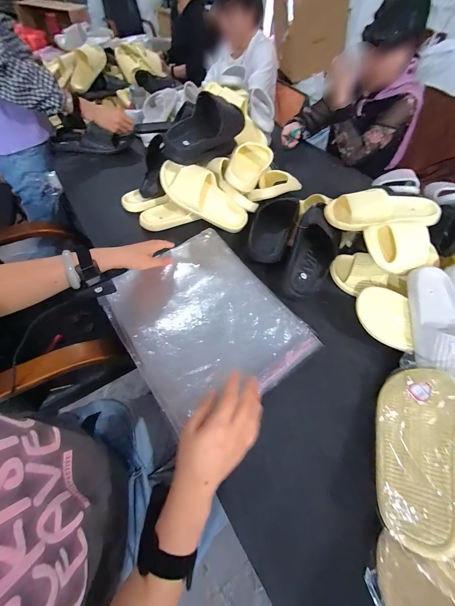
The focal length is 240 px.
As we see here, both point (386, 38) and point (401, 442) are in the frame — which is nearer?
point (401, 442)

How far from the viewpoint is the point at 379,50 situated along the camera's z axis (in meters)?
0.790

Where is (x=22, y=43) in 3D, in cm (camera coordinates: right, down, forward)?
(-67.2, -85.3, 79.0)

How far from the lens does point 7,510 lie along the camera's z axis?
0.208 meters

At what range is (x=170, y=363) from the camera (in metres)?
0.443

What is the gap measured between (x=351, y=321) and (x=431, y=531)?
13.22 inches

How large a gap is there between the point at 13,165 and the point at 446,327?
50.84 inches

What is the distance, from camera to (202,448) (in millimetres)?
293

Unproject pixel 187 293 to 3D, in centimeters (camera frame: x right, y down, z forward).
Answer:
(-8.8, -2.0, 53.0)

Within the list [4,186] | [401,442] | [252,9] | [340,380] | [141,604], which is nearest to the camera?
[141,604]

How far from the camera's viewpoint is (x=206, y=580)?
0.817m

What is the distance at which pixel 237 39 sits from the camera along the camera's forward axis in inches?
48.49

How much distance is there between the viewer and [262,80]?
1.209 metres

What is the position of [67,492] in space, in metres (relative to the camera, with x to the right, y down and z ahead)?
(-0.192, 0.228, 0.289)

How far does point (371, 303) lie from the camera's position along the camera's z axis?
48.1cm

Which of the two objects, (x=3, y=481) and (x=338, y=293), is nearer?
(x=3, y=481)

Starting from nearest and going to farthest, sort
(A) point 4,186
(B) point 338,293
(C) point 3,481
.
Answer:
(C) point 3,481
(B) point 338,293
(A) point 4,186

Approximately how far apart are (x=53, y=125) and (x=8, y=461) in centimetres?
101.7

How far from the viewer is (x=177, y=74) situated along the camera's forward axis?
179.8 centimetres

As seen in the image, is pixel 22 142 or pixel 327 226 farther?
pixel 22 142

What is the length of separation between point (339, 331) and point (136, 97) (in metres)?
1.209

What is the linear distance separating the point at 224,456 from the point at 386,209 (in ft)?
1.853

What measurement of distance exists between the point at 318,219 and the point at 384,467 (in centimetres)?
49.0
